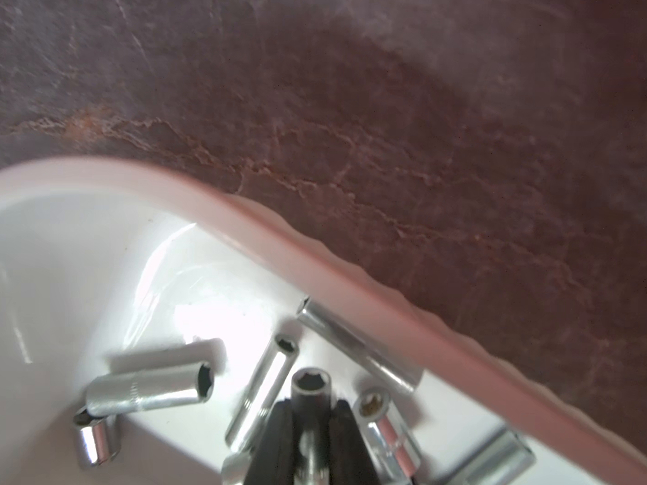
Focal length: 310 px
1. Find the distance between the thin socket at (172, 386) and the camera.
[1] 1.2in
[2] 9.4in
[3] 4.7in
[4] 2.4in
[3]
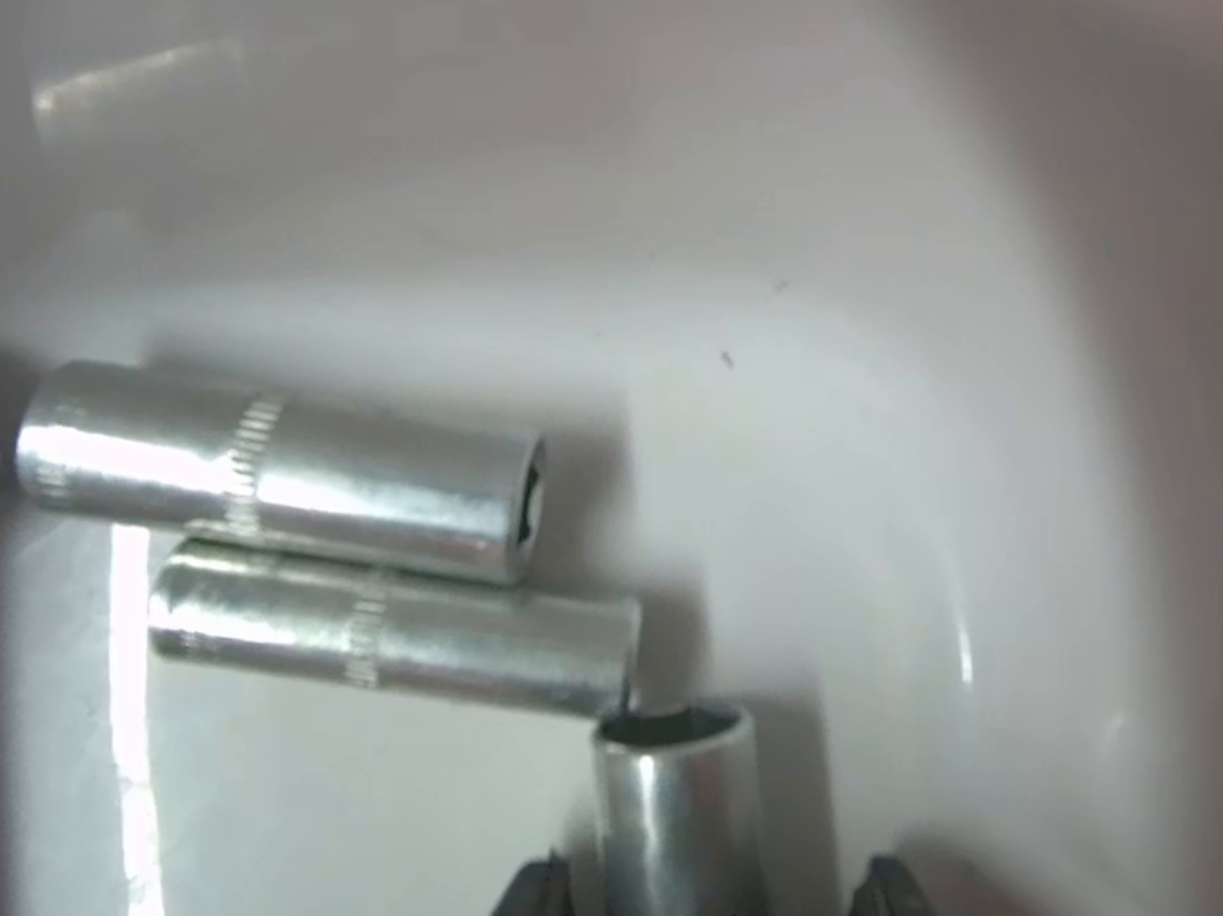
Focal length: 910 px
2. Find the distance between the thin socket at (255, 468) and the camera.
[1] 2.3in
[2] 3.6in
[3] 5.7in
[2]
